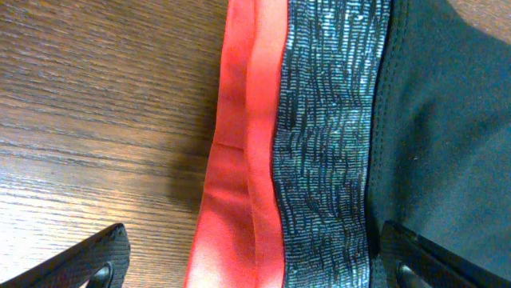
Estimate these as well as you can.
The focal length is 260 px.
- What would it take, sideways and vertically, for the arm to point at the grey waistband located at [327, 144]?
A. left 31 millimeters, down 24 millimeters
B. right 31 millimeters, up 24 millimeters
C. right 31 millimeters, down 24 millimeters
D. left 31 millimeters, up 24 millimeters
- B.
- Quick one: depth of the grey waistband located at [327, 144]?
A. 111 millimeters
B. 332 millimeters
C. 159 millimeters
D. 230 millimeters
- A.
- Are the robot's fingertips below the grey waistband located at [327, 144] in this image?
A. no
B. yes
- B.
